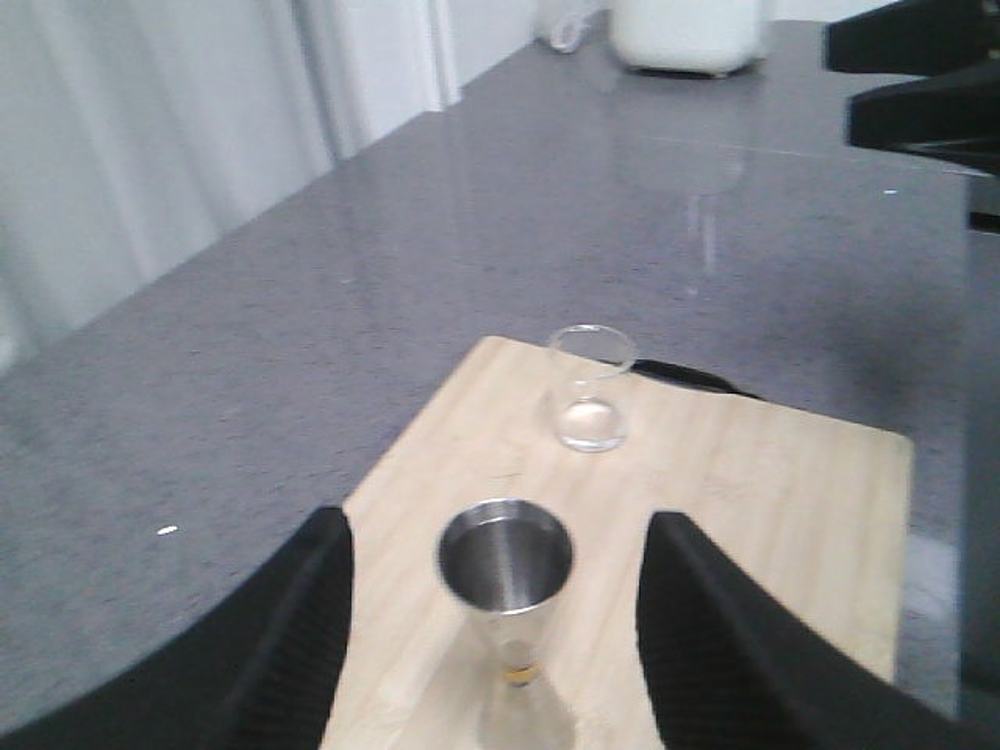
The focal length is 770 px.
Quick check: fingertips to the jigger, along the approach axis, how far? Answer in cm. Roughly is fine.
=> About 13 centimetres, forward only.
